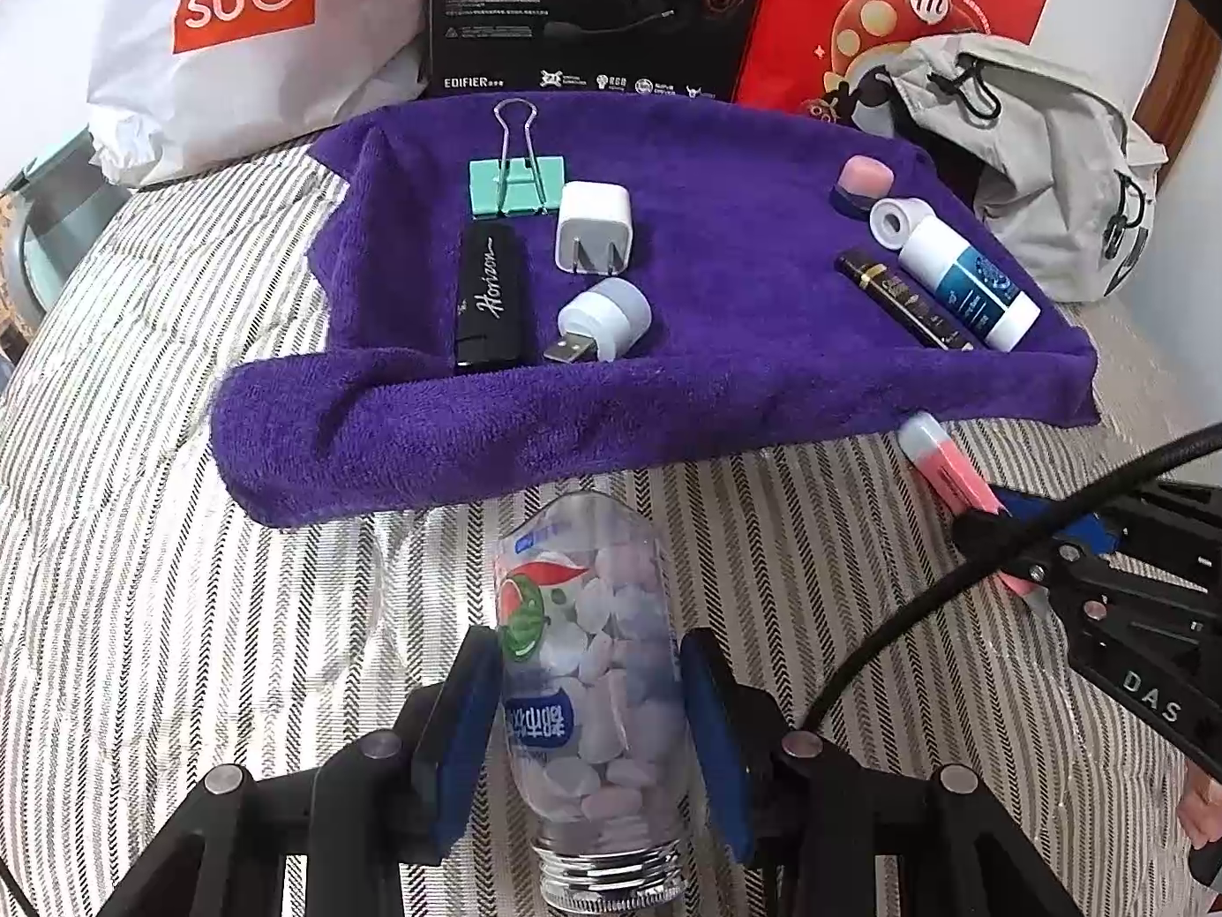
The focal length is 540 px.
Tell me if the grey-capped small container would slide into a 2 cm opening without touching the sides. nope
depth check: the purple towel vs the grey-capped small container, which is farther the purple towel
